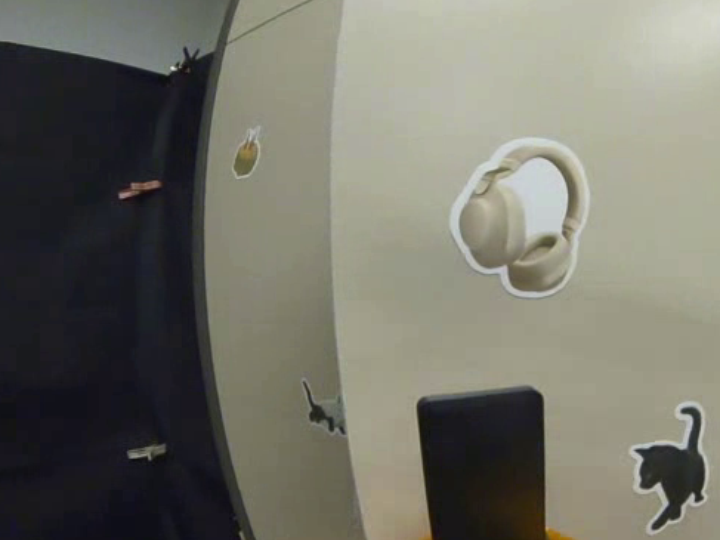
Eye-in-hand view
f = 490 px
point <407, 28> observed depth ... 15.3 centimeters.
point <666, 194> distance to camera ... 12.8 centimeters.
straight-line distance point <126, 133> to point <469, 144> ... 111.5 centimeters.
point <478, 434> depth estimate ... 10.0 centimeters.
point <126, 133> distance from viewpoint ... 101.1 centimeters.
